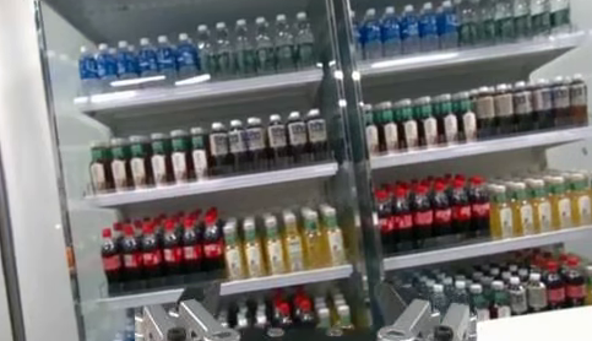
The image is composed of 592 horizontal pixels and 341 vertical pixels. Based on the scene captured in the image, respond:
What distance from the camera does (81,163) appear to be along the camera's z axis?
54.88 inches

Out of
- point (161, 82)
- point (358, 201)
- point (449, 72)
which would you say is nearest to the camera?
point (358, 201)

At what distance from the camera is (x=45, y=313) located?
1.92 m

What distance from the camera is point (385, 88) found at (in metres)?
1.70

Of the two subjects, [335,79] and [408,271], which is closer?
[335,79]

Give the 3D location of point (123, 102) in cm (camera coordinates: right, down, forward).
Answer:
(-62.9, -24.6, 144.6)

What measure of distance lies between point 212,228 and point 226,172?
20.5 centimetres

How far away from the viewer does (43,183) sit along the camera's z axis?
6.373 ft

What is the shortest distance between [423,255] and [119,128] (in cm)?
130.8

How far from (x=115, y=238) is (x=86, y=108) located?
489 millimetres

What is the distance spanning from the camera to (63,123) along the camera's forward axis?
1.33 metres

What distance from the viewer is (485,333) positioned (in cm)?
58.9

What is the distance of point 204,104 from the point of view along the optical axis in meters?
1.57

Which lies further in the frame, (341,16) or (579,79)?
(579,79)

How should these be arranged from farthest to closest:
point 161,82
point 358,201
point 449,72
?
point 449,72 → point 161,82 → point 358,201

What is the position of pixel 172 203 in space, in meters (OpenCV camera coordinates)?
(-0.521, 0.137, 1.666)

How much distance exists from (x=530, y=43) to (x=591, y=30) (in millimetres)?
215

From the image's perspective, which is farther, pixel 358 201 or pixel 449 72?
pixel 449 72

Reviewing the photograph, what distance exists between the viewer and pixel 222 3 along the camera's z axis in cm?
157.7

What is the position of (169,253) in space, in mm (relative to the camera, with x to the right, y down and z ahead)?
(-440, 287, 1369)

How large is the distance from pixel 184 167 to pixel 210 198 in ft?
1.01

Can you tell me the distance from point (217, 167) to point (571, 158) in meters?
1.42

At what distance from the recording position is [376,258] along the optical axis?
4.334 ft
